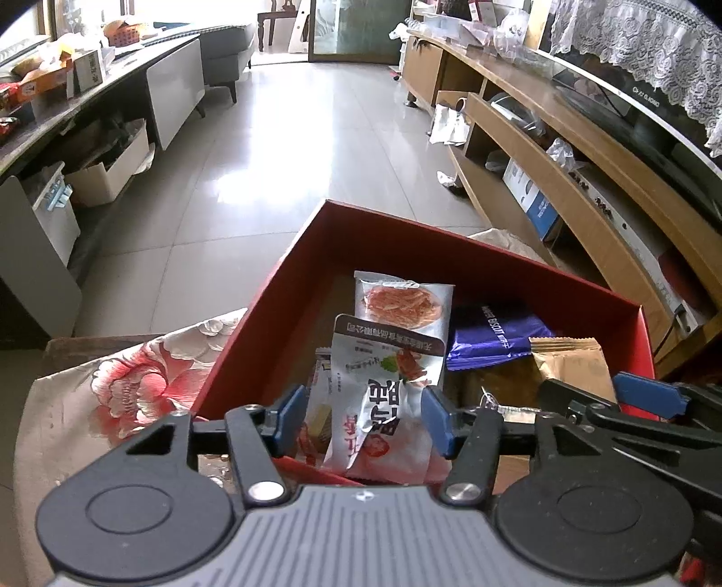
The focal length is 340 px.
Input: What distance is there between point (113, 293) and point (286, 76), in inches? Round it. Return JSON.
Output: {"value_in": 66}
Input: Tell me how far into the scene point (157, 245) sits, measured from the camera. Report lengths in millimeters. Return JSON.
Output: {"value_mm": 664}
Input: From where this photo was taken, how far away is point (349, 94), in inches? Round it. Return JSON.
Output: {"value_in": 55}
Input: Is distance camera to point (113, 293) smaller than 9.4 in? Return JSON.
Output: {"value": false}
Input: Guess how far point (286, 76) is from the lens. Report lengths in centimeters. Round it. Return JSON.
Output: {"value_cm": 158}
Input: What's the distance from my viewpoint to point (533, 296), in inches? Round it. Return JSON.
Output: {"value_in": 9}
